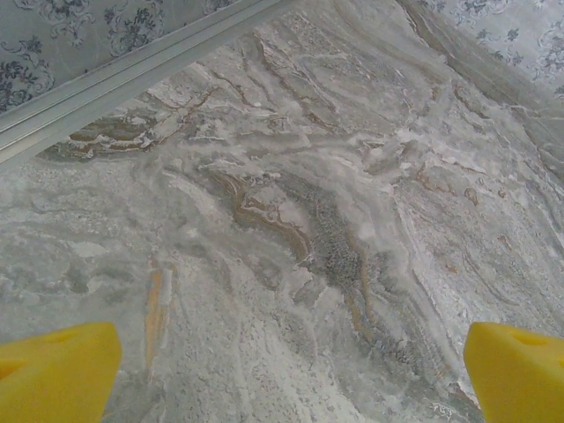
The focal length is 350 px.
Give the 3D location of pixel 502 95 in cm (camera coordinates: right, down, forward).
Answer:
(23.0, -12.4, 36.3)

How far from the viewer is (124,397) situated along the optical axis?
0.509 feet

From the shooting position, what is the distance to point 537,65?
40.9 cm

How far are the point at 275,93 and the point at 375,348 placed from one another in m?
0.196

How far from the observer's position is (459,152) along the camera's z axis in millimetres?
300

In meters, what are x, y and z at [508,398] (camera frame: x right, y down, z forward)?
(0.050, 0.042, 0.076)

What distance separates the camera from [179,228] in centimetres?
19.9

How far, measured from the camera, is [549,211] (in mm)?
297

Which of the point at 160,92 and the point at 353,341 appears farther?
the point at 160,92

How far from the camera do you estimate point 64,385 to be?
7.3 cm

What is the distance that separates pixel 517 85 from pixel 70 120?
0.437 metres

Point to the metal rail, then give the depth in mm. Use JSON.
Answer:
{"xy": [133, 74], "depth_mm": 245}

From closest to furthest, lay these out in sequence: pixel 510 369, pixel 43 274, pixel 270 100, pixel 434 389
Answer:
pixel 510 369, pixel 43 274, pixel 434 389, pixel 270 100

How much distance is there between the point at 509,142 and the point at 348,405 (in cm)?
28.9

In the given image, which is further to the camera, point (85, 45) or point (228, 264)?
point (85, 45)

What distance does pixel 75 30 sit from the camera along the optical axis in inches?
10.01

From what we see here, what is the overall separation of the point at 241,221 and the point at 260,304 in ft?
0.169

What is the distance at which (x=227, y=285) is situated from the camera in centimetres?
19.2
